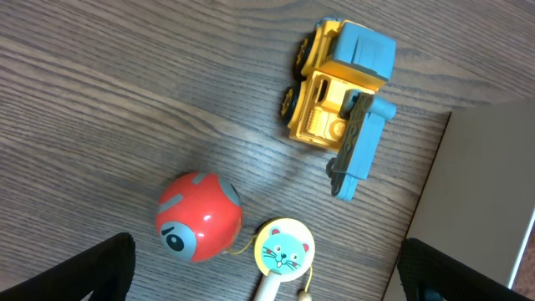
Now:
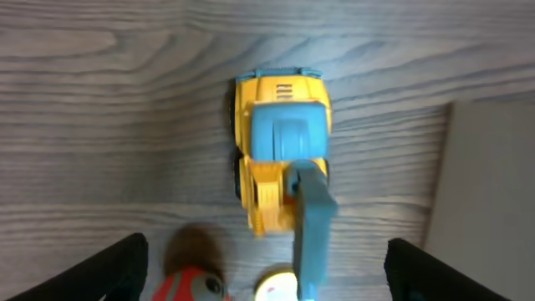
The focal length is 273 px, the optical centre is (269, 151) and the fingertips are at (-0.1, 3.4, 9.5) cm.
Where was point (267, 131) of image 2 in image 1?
[353, 40]
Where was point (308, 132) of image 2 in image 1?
[383, 54]
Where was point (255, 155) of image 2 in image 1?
[337, 55]
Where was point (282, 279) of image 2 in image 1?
[289, 223]
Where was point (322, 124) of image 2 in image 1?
[392, 54]
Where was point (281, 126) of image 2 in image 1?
[363, 41]
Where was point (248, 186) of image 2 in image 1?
[310, 94]
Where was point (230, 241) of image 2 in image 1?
[251, 171]
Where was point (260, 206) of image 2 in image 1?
[325, 101]
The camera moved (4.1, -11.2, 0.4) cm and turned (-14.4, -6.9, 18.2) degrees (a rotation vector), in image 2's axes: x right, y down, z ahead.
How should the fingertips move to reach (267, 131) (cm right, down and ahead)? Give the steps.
Match in image 1: (353, 40)
Lens distortion: small
With the camera's turn undone = (353, 40) rotated by (14.4, 6.9, -18.2) degrees = (347, -90)
Parallax in y = -90 − 131 = -221 px
Pixels from centre = -90 − 151 = -241 px
Depth = (focal length × move down − pixels from centre × move ahead) / parallax = (273 × (-11.2) − (-241) × 0.4) / (-221) = (-3057.6 − (-96.4)) / (-221) = -2961.2 / (-221) = 13.4 cm
Right of the camera = (x − centre x) × depth / focal length = (267 − 269) × 13.4 / 273 = -0.1 cm
Down from the camera = (y − centre y) × depth / focal length = (131 − 151) × 13.4 / 273 = -1.0 cm
From the fingertips = (right, down, depth) − fingertips = (-0.1, -1.0, 13.4) − (-0.1, 3.4, 9.5) = (0.0, -4.4, 3.9) cm
Would the fingertips close on that exact spot? no
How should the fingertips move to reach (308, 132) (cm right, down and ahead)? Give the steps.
Match in image 1: (383, 54)
Lens distortion: small
With the camera's turn undone = (383, 54) rotated by (14.4, 6.9, -18.2) degrees = (388, -87)
Parallax in y = -87 − 132 = -219 px
Pixels from centre = -87 − 151 = -238 px
Depth = (focal length × move down − pixels from centre × move ahead) / parallax = (273 × (-11.2) − (-238) × 0.4) / (-219) = (-3057.6 − (-95.2)) / (-219) = -2962.4 / (-219) = 13.5 cm
Right of the camera = (x − centre x) × depth / focal length = (308 − 269) × 13.5 / 273 = 1.9 cm
Down from the camera = (y − centre y) × depth / focal length = (132 − 151) × 13.5 / 273 = -0.9 cm
From the fingertips = (right, down, depth) − fingertips = (1.9, -0.9, 13.5) − (-0.1, 3.4, 9.5) = (2.0, -4.3, 4.0) cm
Would the fingertips close on that exact spot? no
